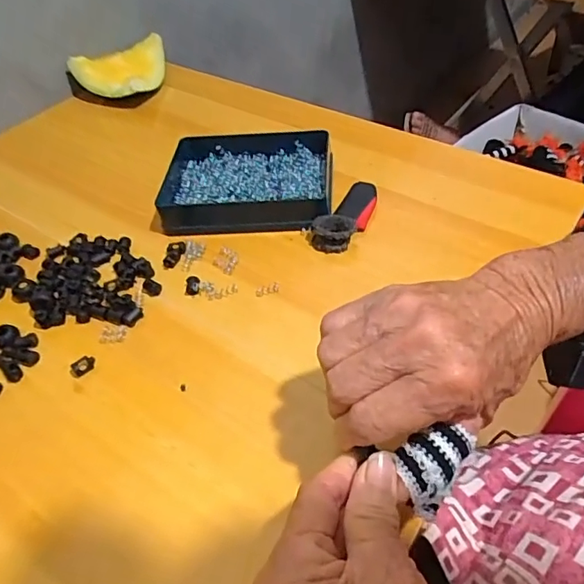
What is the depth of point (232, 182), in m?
0.454
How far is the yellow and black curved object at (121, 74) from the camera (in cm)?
61.8
